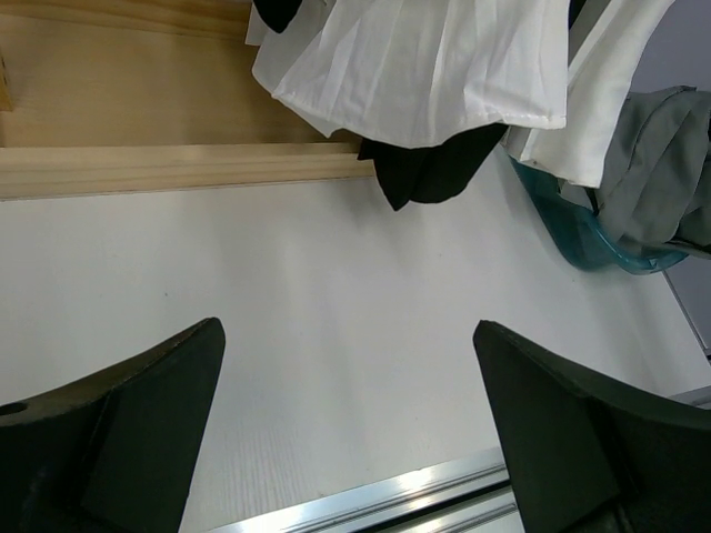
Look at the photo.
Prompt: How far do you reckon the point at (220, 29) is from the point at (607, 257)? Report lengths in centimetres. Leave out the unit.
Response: 59.1

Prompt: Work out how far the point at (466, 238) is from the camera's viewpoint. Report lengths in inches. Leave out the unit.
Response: 23.1

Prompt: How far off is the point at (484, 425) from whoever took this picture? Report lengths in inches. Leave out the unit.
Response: 18.7

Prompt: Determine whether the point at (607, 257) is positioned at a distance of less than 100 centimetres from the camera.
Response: yep

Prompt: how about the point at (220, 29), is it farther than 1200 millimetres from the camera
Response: nope

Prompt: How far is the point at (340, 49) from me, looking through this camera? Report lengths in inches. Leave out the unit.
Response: 9.9

